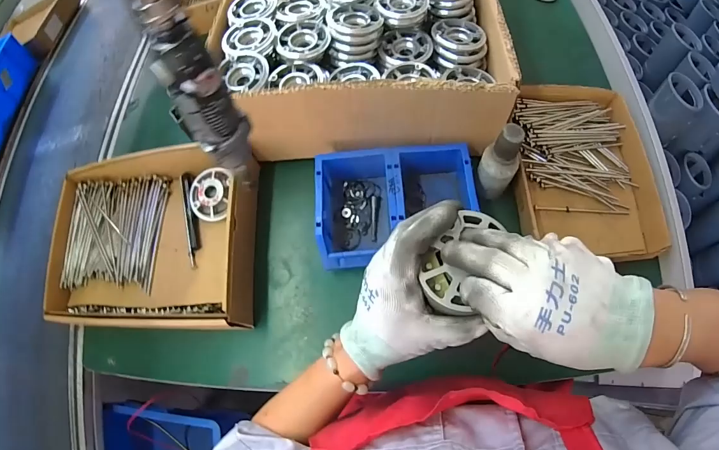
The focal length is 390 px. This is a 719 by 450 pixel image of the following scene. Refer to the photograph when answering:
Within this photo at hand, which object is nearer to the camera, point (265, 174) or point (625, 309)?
point (625, 309)

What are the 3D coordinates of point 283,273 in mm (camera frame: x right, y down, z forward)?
(-113, 70, 572)

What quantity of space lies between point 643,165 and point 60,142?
1.24 m

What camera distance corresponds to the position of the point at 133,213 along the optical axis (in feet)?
1.88

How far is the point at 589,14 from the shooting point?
0.66 m

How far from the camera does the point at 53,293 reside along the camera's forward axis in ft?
1.62

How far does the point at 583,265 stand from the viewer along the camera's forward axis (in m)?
0.21

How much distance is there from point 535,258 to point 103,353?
663 millimetres

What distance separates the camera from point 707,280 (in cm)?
58.4

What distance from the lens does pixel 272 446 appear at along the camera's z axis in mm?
323

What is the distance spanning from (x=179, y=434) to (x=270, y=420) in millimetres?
547

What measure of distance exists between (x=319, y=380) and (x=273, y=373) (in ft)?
0.75

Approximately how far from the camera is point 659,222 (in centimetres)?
48.6

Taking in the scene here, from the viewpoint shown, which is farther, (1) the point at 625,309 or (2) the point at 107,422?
(2) the point at 107,422

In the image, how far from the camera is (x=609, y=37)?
60.3 centimetres

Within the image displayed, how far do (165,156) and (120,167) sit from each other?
0.09 m

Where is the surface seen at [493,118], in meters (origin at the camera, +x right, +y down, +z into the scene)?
(0.180, -0.147, 0.498)

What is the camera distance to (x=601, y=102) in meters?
0.58

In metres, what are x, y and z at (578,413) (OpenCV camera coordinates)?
(0.178, 0.150, 0.255)

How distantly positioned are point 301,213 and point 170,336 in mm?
282
